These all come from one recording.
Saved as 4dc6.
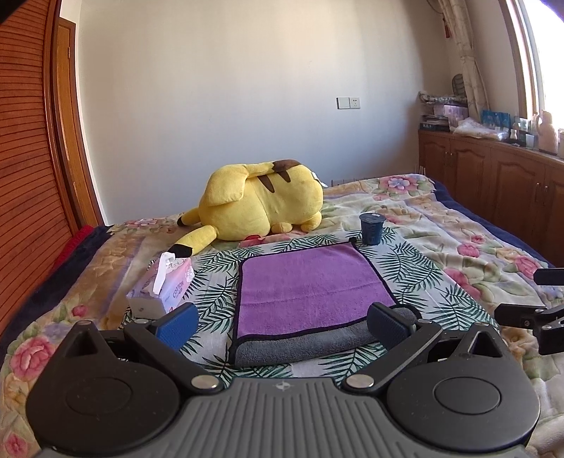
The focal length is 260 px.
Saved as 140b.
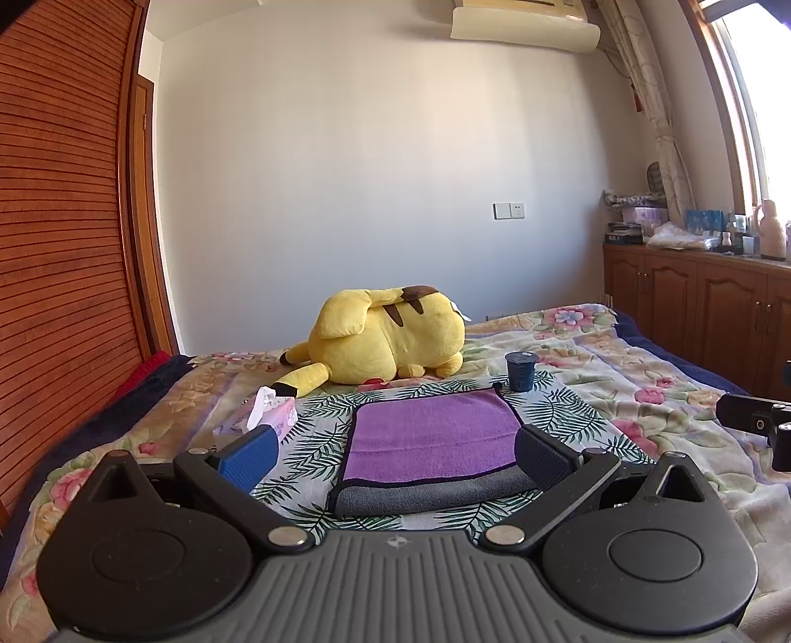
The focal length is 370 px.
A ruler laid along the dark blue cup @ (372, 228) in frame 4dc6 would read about 81 mm.
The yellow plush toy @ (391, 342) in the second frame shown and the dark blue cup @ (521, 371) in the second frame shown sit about 313 mm from each other.
